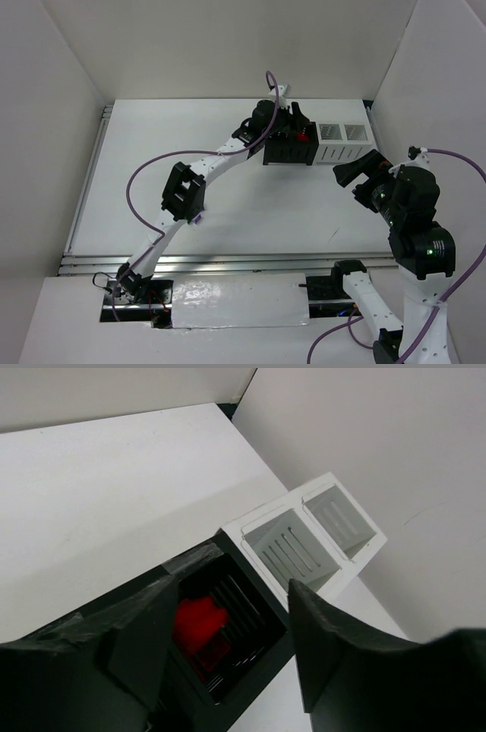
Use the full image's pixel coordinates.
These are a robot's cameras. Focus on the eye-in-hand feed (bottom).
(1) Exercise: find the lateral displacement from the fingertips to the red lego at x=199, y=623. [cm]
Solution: Maybe 3.2 centimetres to the left.
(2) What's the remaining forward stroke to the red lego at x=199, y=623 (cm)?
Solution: Approx. 3.4 centimetres.
